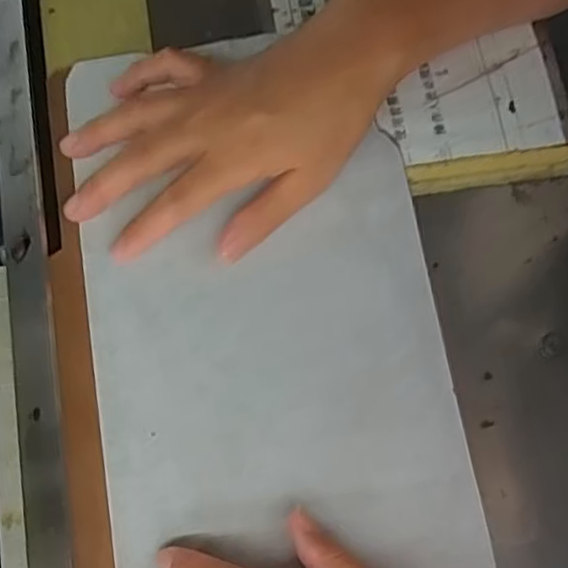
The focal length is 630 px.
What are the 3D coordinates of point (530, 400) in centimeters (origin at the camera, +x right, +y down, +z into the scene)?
(12.4, 6.1, 32.2)

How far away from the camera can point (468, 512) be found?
29.2 centimetres

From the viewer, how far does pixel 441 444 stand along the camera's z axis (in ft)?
1.002

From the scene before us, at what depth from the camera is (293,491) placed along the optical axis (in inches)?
11.54

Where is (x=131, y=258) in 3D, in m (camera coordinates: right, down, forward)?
(-0.080, -0.011, 0.337)

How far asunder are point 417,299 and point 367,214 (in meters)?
0.054

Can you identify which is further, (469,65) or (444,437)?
(469,65)

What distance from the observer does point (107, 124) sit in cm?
35.2

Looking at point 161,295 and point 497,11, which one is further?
point 497,11

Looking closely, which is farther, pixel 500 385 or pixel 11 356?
pixel 11 356

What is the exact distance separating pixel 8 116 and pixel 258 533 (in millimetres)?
265

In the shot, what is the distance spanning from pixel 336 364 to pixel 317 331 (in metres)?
0.020

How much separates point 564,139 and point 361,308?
15.1 centimetres

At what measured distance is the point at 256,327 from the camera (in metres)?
0.328

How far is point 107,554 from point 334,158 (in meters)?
0.223

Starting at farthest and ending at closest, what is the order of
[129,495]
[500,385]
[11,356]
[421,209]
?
[11,356] → [421,209] → [500,385] → [129,495]

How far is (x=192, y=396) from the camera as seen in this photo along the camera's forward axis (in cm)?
31.1

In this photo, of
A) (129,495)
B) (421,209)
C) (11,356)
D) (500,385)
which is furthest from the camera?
(11,356)

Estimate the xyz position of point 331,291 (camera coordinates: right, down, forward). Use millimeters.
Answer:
(24, 6, 337)

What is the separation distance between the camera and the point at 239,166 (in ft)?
1.085

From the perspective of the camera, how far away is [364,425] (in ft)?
1.010

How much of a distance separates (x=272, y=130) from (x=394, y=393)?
0.140 m

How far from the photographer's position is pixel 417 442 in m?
0.306
